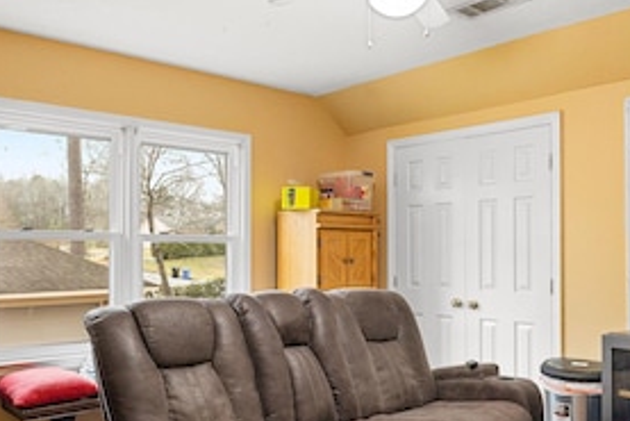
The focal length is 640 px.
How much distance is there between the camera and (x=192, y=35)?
4037mm

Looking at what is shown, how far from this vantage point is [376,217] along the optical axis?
5.49 m

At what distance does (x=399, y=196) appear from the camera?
5422mm

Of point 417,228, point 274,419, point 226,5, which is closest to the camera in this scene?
point 274,419

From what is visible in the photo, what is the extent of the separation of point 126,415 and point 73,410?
4.33ft

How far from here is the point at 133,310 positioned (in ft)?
8.68

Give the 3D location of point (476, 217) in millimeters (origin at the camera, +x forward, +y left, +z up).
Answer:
(4840, -1216, -67)

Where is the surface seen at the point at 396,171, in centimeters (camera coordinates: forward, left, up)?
(544, -69, 31)

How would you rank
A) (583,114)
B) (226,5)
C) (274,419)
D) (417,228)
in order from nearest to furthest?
(274,419) → (226,5) → (583,114) → (417,228)

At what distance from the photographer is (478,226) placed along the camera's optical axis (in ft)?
15.8

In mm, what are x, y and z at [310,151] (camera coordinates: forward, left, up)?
(5588, 40, 490)

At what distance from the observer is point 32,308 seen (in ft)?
13.2

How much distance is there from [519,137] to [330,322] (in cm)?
221

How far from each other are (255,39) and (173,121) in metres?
0.93

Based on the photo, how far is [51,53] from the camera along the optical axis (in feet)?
13.5

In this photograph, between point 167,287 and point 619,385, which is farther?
point 167,287

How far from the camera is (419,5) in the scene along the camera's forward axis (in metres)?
2.54

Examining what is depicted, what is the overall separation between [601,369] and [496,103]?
6.80 ft

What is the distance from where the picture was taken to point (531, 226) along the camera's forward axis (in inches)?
178

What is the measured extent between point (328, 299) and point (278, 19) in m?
1.66

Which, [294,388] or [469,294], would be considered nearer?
[294,388]

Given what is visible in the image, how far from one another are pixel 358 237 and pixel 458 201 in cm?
86

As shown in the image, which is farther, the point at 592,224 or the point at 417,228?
the point at 417,228
